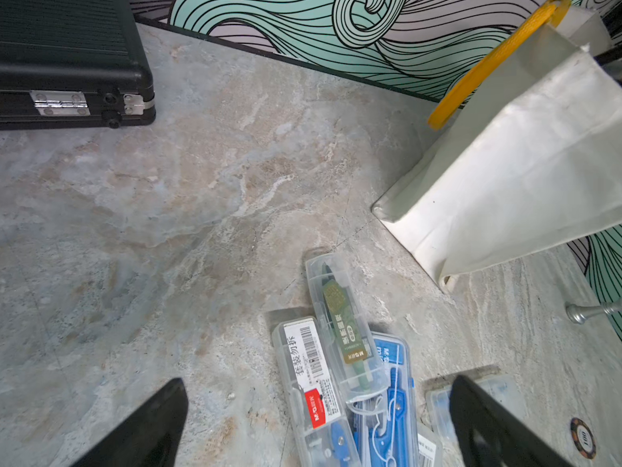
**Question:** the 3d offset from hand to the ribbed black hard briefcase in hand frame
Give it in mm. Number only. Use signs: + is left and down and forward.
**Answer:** [209, -103, 175]

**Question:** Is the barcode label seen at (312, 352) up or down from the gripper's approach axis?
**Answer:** down

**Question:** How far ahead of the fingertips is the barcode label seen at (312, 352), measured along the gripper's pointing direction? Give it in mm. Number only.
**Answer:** 105

